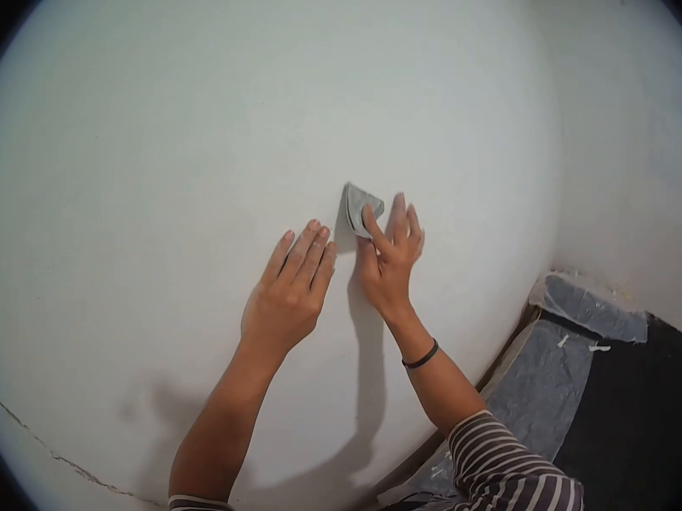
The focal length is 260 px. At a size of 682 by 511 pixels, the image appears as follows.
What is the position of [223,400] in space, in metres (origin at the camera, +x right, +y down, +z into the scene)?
(-0.123, 0.149, 0.222)

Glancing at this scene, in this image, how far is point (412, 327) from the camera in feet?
1.135

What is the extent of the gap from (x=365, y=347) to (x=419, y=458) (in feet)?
3.876

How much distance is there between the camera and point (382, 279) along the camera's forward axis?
338mm

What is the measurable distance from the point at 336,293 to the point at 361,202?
131 millimetres

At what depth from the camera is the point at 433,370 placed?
0.330 metres

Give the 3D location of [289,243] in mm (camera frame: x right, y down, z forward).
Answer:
(-58, -14, 288)

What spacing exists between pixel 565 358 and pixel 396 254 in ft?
3.488

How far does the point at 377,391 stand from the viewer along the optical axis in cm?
50.5

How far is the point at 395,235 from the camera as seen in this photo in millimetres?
364

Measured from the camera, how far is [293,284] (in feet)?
0.907

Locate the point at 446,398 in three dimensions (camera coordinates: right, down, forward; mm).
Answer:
(150, 206, 314)

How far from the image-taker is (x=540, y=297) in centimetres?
100.7

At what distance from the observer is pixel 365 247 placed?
0.348 metres

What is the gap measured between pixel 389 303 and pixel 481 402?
0.721ft

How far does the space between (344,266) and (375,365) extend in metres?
0.234

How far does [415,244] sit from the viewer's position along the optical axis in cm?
37.1
